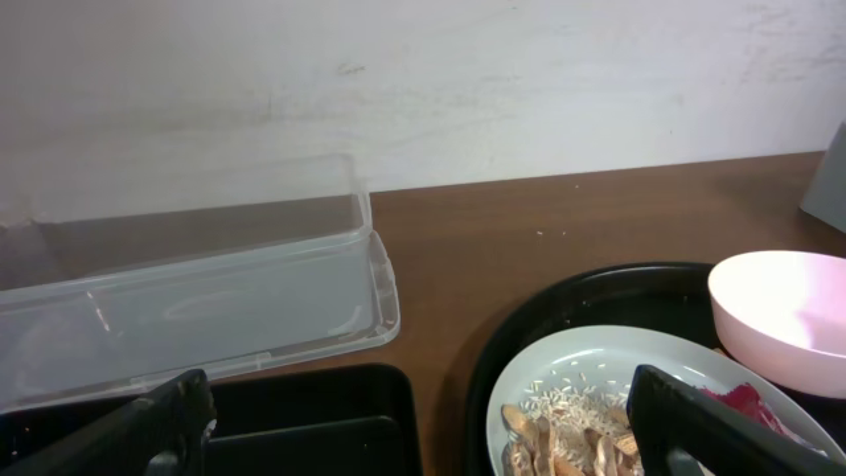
<question>In a list sorted by increasing x-coordinate, would an object exactly at the image centre come before or after the tub located at 198,304?
(1) before
(2) after</question>
<answer>2</answer>
<question>Should someone behind the camera, looking the same way, grab the plate located at 580,357 with their right or left hand if they want to reach across their body?
(1) right
(2) left</question>
<answer>2</answer>
<question>If the image were rotated a full 360 degrees, which side would the plate located at 580,357 be on, right or left?
(1) right
(2) left</question>
<answer>1</answer>
<question>A person stands in front of the camera, facing it. Which of their hands, right or left, is nearer to the bowl located at 781,317?
(1) right
(2) left</question>
<answer>2</answer>
